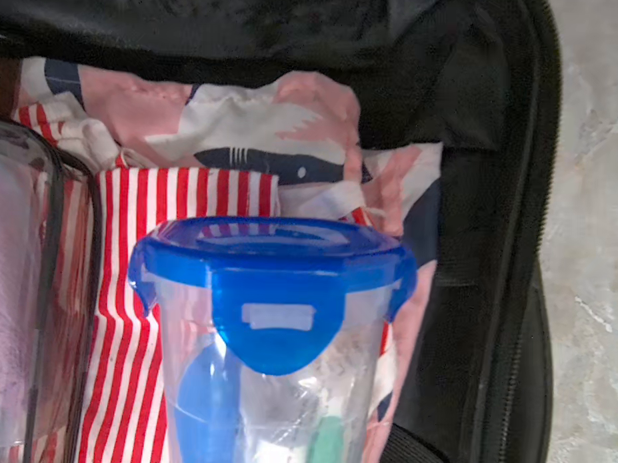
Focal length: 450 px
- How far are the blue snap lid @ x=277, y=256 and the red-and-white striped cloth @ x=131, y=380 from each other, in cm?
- About 10.7 cm.
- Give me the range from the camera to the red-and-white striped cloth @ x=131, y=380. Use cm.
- Approximately 19.7 cm.
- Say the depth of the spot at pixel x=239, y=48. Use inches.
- Close to 9.9 in.
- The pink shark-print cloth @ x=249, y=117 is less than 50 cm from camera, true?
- Yes
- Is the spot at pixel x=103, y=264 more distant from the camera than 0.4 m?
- No
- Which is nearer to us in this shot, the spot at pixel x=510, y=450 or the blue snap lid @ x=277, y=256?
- Closer: the blue snap lid @ x=277, y=256
